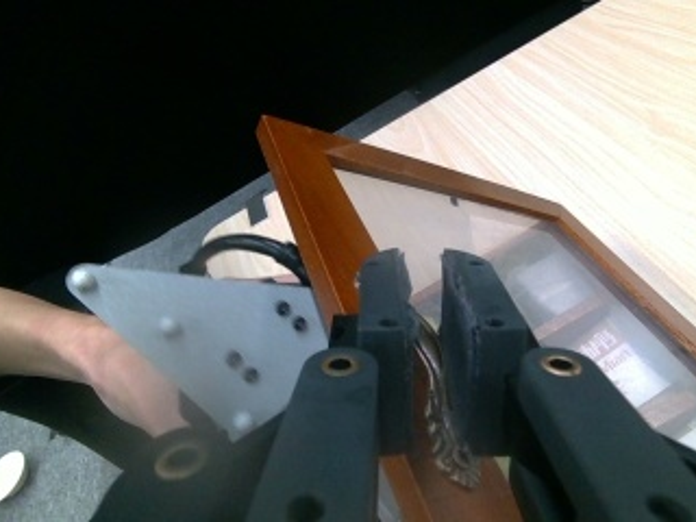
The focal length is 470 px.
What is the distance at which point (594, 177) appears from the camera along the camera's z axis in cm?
35.9

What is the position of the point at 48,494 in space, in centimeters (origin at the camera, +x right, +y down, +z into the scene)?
(-81.7, 64.2, 134.7)

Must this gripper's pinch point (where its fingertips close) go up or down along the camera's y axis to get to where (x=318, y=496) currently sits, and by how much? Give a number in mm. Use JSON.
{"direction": "down", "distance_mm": 19}

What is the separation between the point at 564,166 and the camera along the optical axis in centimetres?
37.9

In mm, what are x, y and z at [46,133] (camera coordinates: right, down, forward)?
(-480, -204, 785)

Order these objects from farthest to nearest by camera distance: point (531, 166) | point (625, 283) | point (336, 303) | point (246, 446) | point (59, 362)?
point (531, 166) > point (59, 362) > point (625, 283) > point (336, 303) > point (246, 446)

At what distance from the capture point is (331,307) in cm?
13.0

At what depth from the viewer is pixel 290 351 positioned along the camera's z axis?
0.154 m

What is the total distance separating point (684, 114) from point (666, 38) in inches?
4.37

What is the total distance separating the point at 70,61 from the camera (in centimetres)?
72.3

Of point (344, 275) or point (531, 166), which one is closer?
point (344, 275)

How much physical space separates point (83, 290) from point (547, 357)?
124 mm

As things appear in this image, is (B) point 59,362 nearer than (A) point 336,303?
No

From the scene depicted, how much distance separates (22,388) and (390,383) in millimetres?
453

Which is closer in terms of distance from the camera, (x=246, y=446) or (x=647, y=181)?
(x=246, y=446)

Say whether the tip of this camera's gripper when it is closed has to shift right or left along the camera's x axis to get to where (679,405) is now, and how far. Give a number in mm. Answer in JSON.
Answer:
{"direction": "right", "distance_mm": 137}

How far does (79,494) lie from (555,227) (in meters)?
1.470

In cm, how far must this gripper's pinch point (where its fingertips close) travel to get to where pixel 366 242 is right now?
6.4

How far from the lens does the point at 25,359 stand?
292 mm

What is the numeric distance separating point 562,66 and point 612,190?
0.179m

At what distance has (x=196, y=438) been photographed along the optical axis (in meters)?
0.063

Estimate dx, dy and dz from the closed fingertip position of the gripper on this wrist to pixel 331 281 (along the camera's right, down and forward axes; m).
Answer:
(-0.021, 0.000, 0.024)

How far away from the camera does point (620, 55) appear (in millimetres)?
428

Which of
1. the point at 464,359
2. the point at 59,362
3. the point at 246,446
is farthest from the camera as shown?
the point at 59,362

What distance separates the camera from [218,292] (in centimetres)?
15.0

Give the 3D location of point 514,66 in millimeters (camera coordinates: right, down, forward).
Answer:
(177, -207, 488)

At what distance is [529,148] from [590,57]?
13.1 cm
